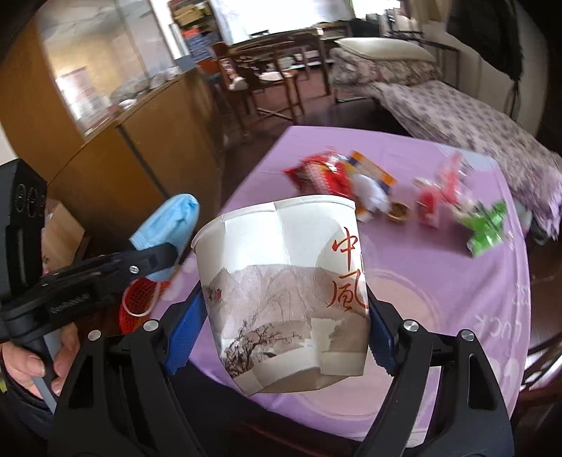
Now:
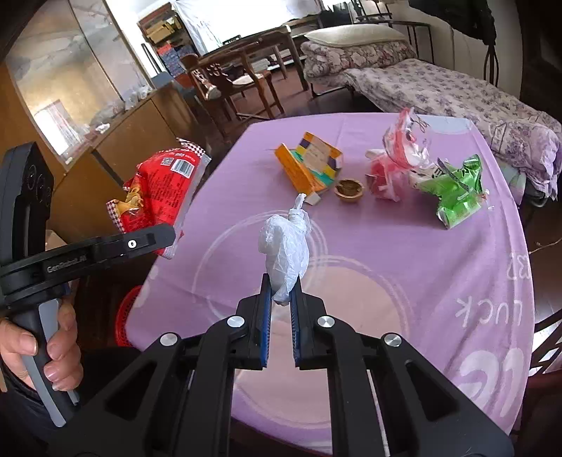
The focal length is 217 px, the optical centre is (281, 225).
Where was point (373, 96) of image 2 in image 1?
[398, 113]
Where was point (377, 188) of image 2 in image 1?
[423, 215]
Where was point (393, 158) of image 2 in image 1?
[444, 194]
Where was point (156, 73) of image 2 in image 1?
[181, 55]
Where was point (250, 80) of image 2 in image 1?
[278, 77]
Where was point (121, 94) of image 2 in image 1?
[146, 72]
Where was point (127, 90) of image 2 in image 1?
[152, 68]
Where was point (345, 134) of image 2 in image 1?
[388, 156]
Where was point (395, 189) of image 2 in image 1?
[439, 219]
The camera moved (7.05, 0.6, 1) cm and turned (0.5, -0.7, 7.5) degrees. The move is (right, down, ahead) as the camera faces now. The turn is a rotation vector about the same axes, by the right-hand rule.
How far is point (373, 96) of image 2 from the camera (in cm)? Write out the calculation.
Match in image 1: (398, 113)
Lens distortion: too large to triangulate
Depth by eye ≈ 84.9 cm
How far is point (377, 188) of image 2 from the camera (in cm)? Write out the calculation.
Match in image 1: (423, 215)
Lens distortion: too large to triangulate
Depth by eye ≈ 20.3 cm
